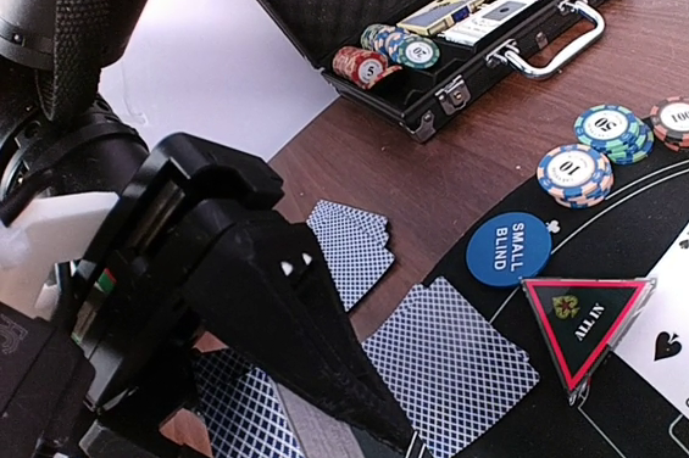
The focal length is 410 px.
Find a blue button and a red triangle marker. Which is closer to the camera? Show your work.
Blue button: pixel (507, 251), depth ≈ 22.0 cm
Red triangle marker: pixel (583, 314), depth ≈ 17.3 cm
Compare the depths: 17.3 < 22.0
Closer to the camera: red triangle marker
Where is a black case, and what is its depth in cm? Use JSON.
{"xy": [323, 12], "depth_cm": 41.6}
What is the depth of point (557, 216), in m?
0.22
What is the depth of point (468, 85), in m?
0.30
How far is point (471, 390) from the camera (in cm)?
19.2
